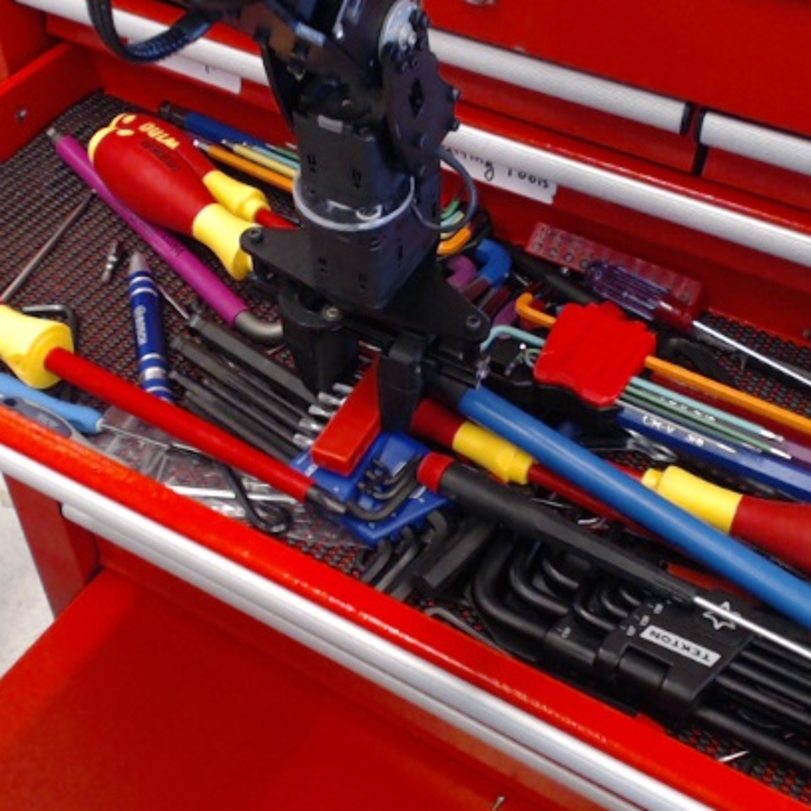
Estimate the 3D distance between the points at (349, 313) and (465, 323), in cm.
4.1
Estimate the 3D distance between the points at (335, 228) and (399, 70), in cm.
6.1
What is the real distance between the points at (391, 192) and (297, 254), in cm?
6.1
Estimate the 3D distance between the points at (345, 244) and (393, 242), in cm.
1.7
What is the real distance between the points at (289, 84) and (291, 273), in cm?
7.9
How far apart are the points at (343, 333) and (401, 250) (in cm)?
4.8
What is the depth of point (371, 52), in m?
0.328
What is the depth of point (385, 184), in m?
0.383
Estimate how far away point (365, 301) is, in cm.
41.7
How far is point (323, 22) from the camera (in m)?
0.308
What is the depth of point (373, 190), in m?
0.378
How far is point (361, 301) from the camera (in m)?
0.418
